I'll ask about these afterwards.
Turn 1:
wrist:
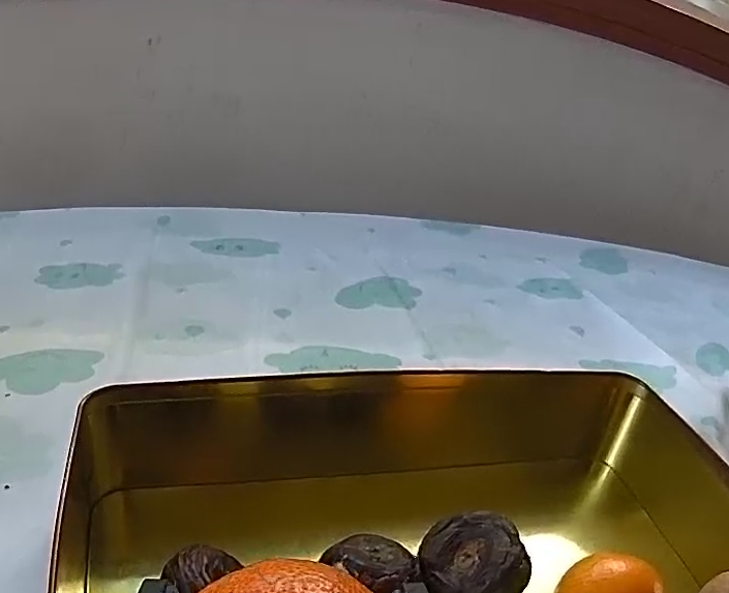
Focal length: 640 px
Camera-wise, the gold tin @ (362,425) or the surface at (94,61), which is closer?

the gold tin @ (362,425)

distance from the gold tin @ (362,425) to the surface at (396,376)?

about 0.024 meters

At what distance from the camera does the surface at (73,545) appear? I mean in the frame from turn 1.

about 0.160 meters

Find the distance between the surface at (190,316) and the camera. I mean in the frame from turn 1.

about 0.370 meters

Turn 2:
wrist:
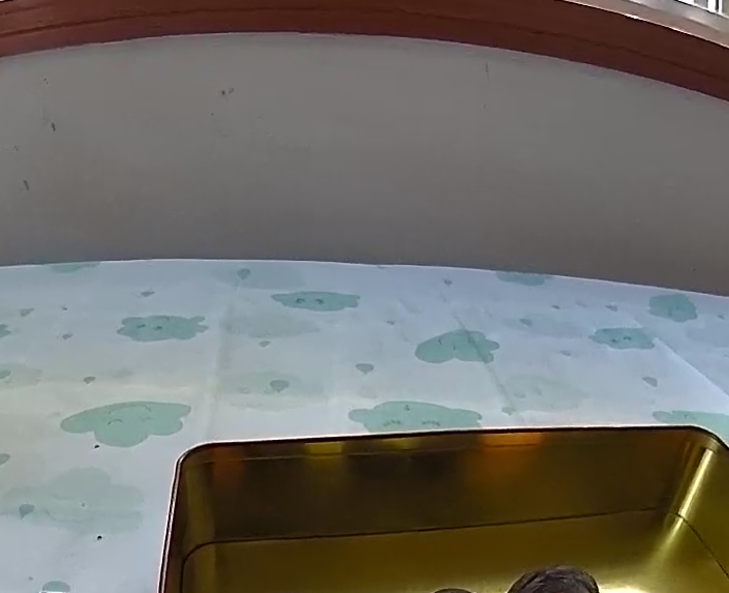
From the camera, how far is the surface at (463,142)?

about 0.661 meters

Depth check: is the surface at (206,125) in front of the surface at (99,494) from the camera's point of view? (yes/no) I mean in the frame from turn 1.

no

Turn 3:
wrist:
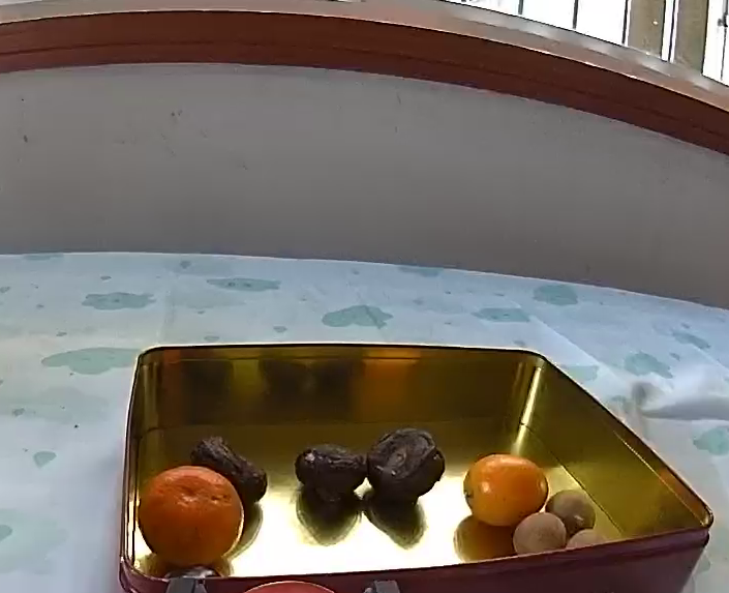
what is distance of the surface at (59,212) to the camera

about 0.735 meters

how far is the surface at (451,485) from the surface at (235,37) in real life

about 0.599 meters

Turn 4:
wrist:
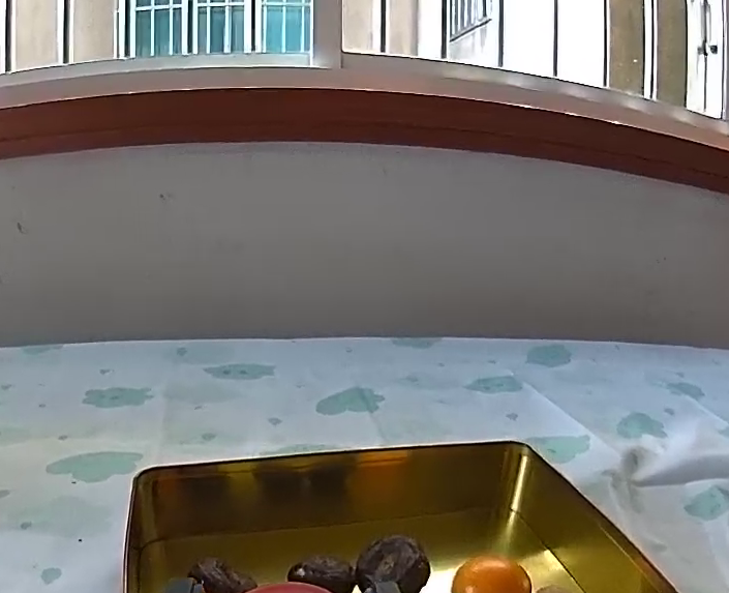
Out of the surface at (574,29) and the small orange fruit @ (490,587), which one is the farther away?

the surface at (574,29)

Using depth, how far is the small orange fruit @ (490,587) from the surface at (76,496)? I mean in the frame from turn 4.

about 0.267 meters

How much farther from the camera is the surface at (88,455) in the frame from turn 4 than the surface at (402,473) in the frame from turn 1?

0.162 meters

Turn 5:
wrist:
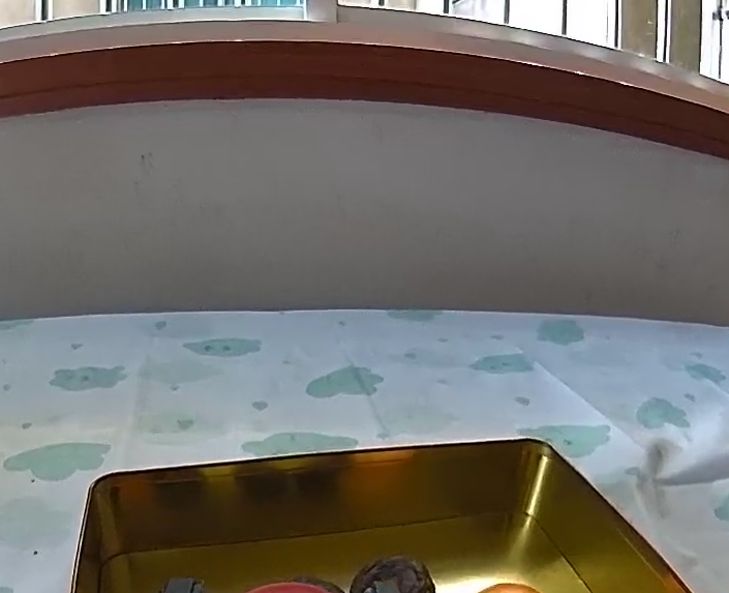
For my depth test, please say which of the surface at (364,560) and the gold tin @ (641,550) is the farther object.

the surface at (364,560)

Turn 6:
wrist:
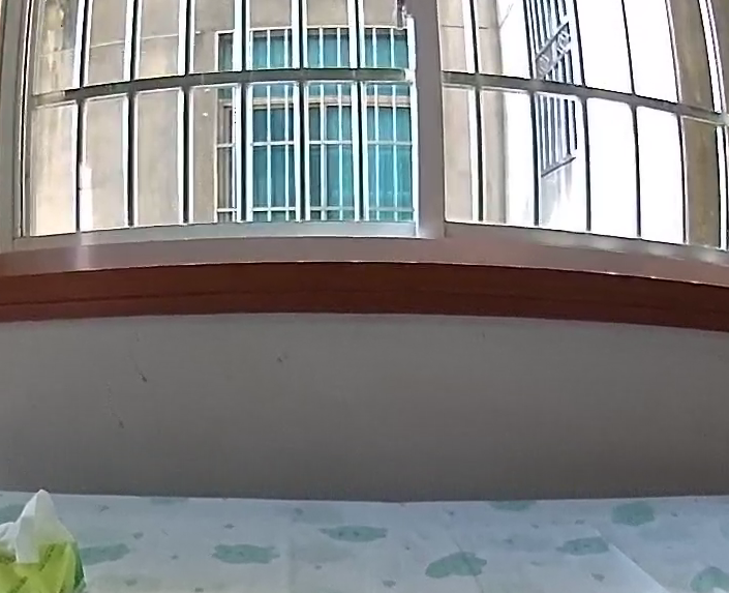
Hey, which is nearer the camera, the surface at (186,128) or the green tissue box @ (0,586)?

the green tissue box @ (0,586)

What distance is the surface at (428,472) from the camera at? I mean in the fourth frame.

about 0.366 meters

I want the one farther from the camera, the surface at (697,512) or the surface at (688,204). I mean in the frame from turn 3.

the surface at (688,204)

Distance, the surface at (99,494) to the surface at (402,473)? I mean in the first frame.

about 0.123 meters

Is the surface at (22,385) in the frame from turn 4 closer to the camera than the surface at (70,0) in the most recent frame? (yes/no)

yes

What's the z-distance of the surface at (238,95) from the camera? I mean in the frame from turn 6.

about 1.053 meters

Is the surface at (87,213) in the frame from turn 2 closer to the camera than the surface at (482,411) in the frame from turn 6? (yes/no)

yes

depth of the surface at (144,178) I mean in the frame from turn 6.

about 1.052 meters

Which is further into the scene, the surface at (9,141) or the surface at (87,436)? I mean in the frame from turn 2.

the surface at (9,141)

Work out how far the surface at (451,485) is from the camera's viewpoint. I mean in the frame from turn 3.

about 0.315 meters

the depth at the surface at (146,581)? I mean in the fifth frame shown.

about 0.263 meters

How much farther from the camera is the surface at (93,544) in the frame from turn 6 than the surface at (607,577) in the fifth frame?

0.297 meters

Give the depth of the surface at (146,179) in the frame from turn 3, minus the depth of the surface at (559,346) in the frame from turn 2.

0.286 meters

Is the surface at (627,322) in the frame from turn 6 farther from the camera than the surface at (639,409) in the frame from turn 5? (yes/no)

yes

